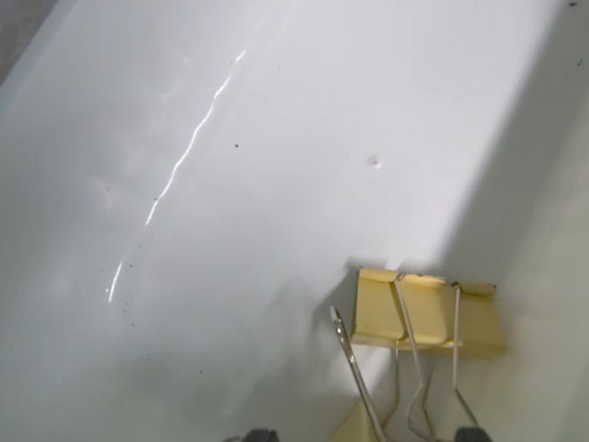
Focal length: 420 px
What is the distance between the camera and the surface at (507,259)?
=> 5.9 inches
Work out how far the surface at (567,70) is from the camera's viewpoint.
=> 6.1 inches
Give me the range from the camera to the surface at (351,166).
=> 6.4 inches
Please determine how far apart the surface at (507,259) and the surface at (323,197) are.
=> 2.9 inches
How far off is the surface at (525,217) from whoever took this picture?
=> 5.9 inches
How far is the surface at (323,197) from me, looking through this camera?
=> 6.4 inches
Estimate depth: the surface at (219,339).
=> 6.3 inches
